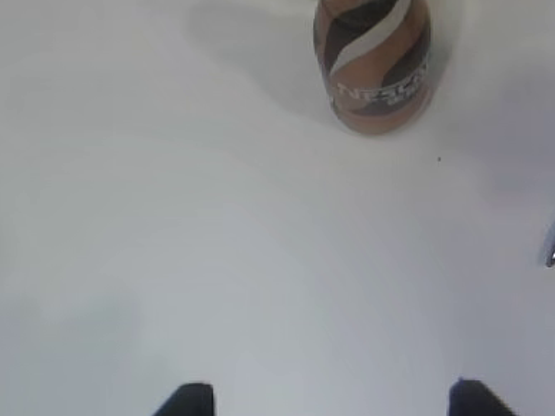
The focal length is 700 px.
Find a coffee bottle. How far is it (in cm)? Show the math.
Location: (374, 30)
Edges: (315, 30), (429, 30)
Size in the image = 429 - 315 = 114 px
Actual size ≈ 5.3 cm
Distance = focal length × actual size / size in the image = 700 × 5.3 / 114 = 32.5 cm
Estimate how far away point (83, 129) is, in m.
0.430
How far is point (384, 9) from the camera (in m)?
0.291
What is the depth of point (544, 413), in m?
0.359
